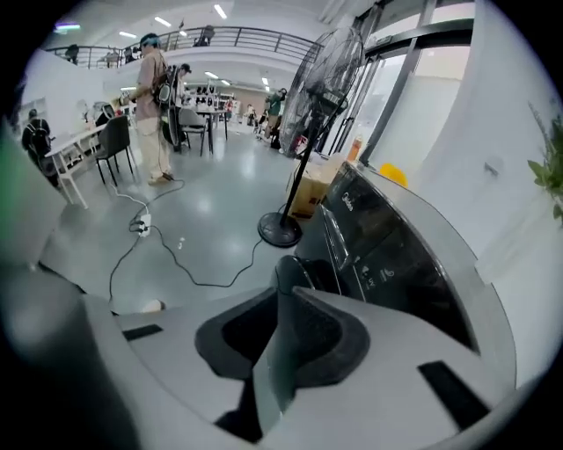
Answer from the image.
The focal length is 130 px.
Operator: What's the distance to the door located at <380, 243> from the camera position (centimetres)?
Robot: 13.2 centimetres.
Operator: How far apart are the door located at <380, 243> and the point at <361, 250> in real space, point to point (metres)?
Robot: 0.030 metres.
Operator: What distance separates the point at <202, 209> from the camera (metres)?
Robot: 1.136 metres.
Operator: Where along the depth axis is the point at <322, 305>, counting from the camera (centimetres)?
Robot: 7.5 centimetres.
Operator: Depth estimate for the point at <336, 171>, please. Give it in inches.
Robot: 46.9 inches.
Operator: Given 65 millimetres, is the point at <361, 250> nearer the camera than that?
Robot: No.
